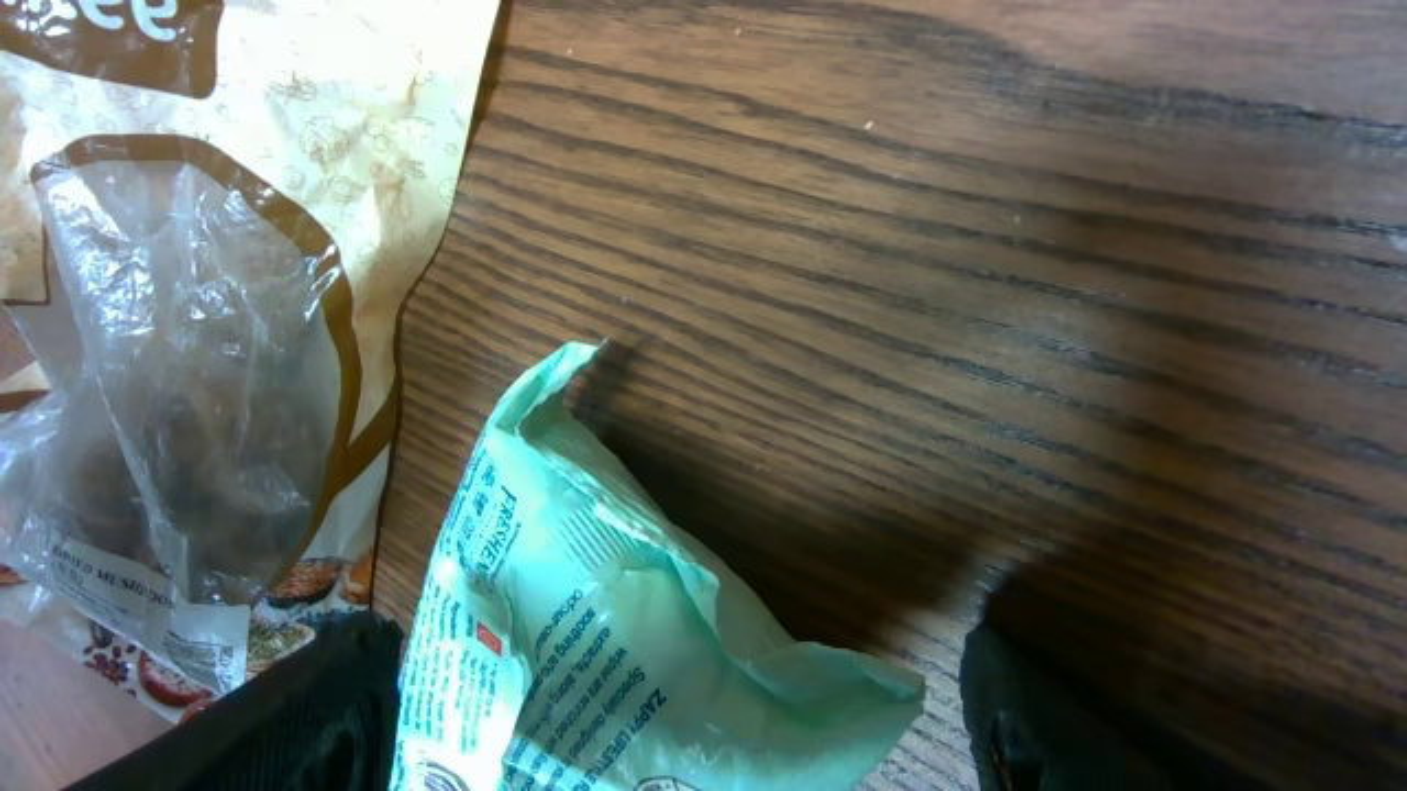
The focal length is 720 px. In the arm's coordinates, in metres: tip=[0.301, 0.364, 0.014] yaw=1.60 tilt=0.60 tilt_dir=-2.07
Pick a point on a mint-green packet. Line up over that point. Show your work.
Mint-green packet: at (607, 671)
Where the gripper would land: (696, 653)
Gap right in the picture ≈ -0.005 m
Gap up in the picture ≈ 0.001 m
Picture right, in the arm's axes = (cos(yaw), sin(yaw)) = (cos(1.60), sin(1.60)) = (-0.029, 1.000)
Picture up, in the arm's axes = (-sin(yaw), cos(yaw)) = (-1.000, -0.029)
Move = gap right × picture right + gap up × picture up = -0.005 × (-0.029, 1.000) + 0.001 × (-1.000, -0.029) = (-0.001, -0.005) m
Target = tip + move = (0.301, 0.364) + (-0.001, -0.005) = (0.300, 0.359) m
Distance to move = √((-0.001)² + (-0.005)²) = 0.005 m
Lined up to begin with (within 0.02 m)? 0.005 < 0.02, so yes
